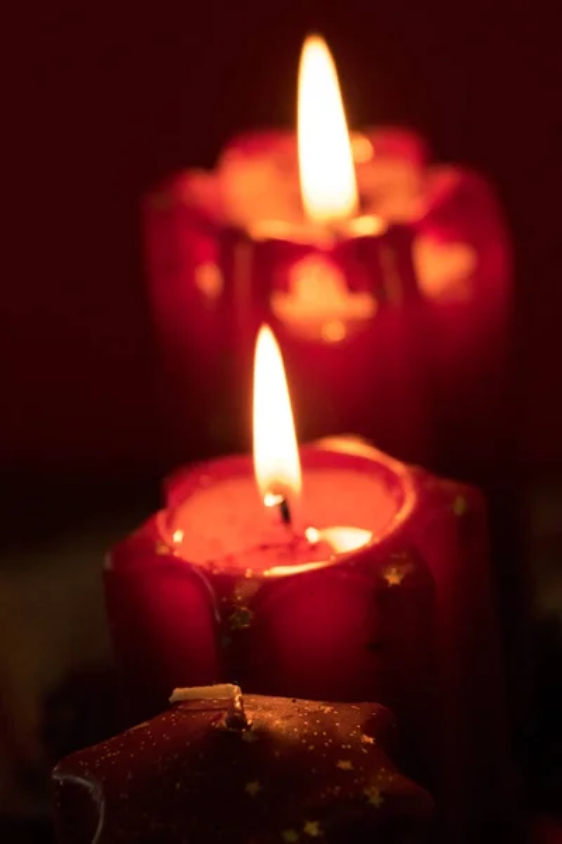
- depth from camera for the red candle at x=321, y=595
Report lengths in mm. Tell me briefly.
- The red candle at x=321, y=595 is at a depth of 341mm.
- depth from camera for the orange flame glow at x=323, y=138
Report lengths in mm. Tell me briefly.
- The orange flame glow at x=323, y=138 is at a depth of 447mm.
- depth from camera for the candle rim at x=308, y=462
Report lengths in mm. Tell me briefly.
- The candle rim at x=308, y=462 is at a depth of 382mm.
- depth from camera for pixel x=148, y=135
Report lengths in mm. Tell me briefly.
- Pixel x=148, y=135 is at a depth of 552mm.
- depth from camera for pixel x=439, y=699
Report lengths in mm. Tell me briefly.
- Pixel x=439, y=699 is at a depth of 352mm.
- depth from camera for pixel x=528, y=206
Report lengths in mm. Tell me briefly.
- Pixel x=528, y=206 is at a depth of 544mm.
